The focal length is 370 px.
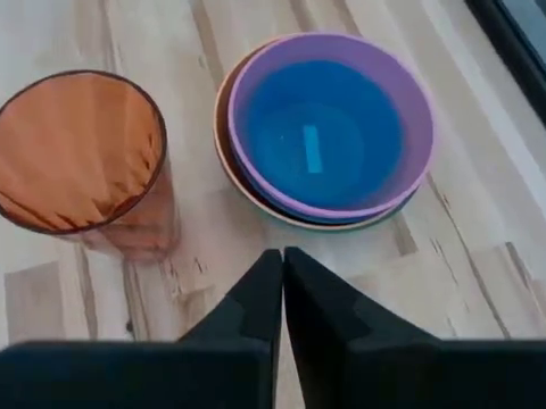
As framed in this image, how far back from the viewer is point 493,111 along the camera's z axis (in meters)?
0.396

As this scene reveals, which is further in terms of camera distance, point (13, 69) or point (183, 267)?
point (13, 69)

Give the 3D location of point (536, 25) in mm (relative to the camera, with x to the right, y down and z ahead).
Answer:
(299, -204, 438)

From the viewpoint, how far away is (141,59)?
381 millimetres

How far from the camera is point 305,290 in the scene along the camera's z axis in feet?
0.262

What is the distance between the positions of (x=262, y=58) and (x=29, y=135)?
0.166 metres

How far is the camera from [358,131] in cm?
32.6

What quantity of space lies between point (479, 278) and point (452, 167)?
0.107 meters

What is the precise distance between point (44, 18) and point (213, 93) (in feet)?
0.685

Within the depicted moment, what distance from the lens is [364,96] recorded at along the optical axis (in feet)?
1.024

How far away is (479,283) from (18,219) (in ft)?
1.141

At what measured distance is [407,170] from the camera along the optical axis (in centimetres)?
27.1

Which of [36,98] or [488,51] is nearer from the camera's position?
[36,98]

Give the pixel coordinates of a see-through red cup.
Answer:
(74, 153)

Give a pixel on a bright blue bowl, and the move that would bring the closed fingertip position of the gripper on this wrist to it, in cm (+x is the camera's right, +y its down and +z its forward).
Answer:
(320, 135), offset (3.7, -7.8, 21.7)

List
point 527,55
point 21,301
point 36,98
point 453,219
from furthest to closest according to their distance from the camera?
point 527,55, point 453,219, point 21,301, point 36,98

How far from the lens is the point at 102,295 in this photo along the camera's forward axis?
0.297 metres

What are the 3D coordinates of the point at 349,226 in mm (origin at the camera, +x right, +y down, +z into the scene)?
(53, 15, 262)

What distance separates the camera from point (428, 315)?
31.8 cm
